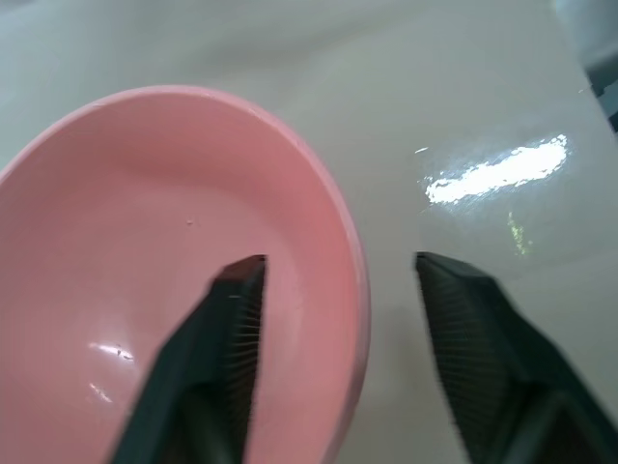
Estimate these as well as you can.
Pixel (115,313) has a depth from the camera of 0.154 m.
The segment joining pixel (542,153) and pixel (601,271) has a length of 0.044 m.
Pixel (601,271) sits 0.123 m from the camera.
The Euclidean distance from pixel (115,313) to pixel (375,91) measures 0.139 m.
